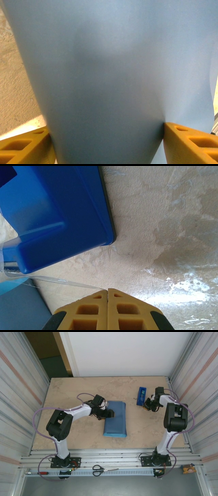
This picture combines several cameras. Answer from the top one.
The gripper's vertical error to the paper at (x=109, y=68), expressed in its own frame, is 0.050 meters up.
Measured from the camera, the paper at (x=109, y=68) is 0.063 meters away.
